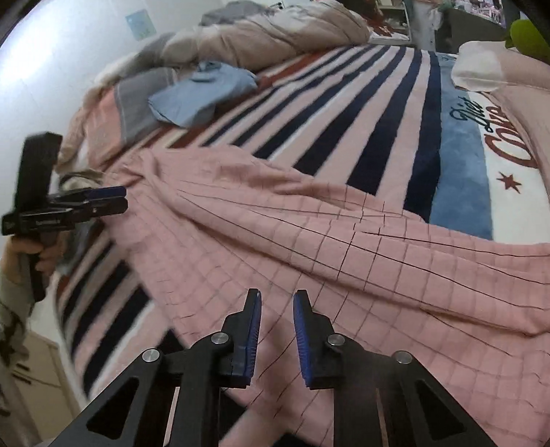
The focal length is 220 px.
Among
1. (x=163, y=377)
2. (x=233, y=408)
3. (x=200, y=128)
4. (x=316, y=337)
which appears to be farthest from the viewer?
(x=200, y=128)

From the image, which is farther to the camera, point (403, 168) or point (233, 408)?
point (403, 168)

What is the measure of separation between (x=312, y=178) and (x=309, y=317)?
14.0 centimetres

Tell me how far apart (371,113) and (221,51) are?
53.1 cm

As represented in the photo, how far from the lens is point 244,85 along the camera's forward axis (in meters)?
0.441

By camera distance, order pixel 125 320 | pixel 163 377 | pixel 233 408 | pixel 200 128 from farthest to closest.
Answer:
pixel 200 128
pixel 125 320
pixel 233 408
pixel 163 377

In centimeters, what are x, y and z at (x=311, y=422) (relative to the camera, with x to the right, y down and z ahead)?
(2.1, 11.3, 8.9)

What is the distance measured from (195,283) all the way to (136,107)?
2.069 ft

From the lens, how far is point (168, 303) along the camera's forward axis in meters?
0.166

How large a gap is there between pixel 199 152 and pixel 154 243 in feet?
0.596

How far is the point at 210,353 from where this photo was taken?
6.5 cm

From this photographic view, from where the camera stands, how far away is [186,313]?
0.149 metres

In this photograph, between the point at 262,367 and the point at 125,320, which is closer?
the point at 262,367

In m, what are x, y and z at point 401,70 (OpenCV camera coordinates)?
(0.334, -0.413, 0.424)

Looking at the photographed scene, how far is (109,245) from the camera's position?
266mm

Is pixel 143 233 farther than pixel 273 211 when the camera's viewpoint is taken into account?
Yes

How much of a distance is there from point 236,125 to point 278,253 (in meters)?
0.312

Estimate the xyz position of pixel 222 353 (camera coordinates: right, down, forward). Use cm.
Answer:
(-1.9, 4.5, 6.8)

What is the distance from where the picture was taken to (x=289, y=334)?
125 mm

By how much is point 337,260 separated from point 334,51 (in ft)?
2.997

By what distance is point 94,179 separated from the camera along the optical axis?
1.051ft

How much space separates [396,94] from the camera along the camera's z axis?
32.9 cm

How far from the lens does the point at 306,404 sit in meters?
0.098
